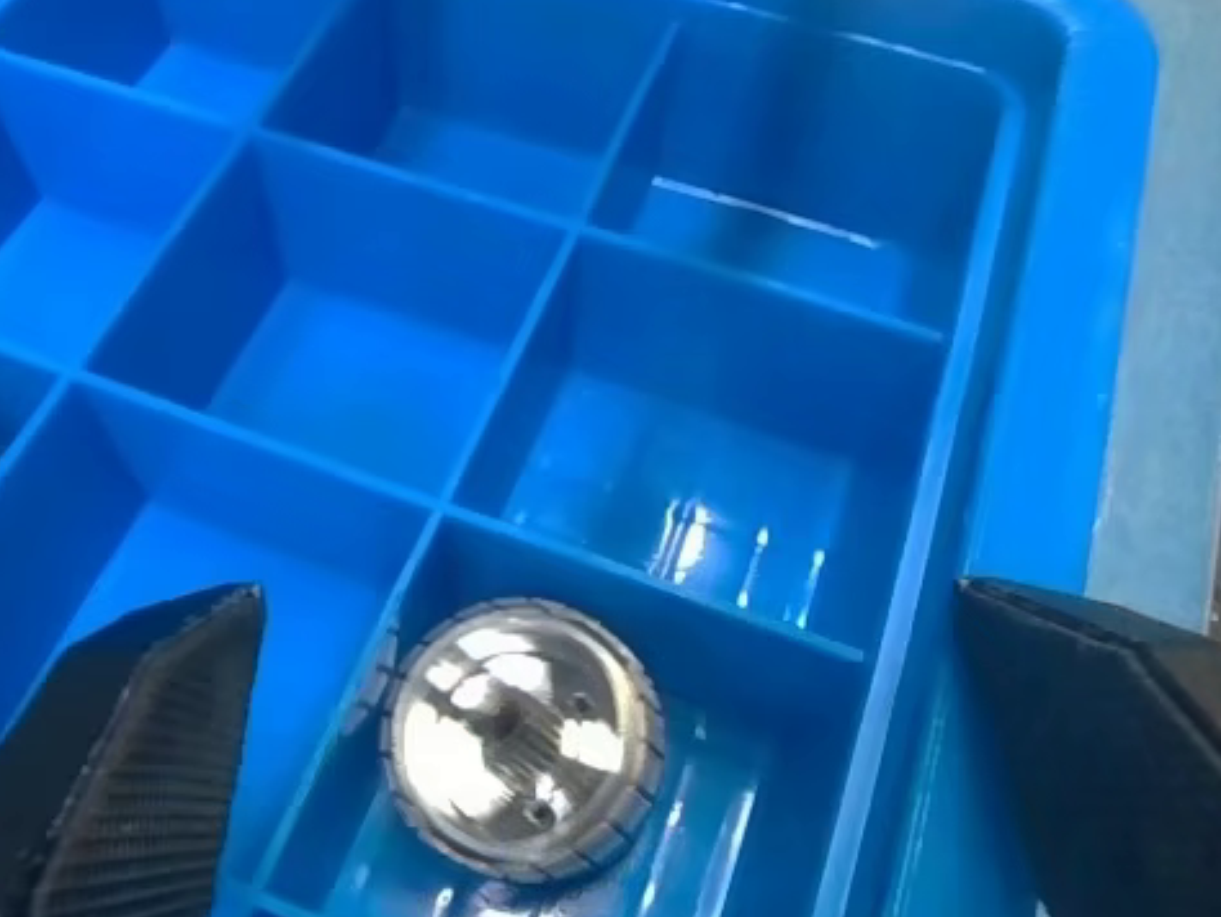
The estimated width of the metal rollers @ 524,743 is 3.5 cm.
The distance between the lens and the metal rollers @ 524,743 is 12.5 cm.
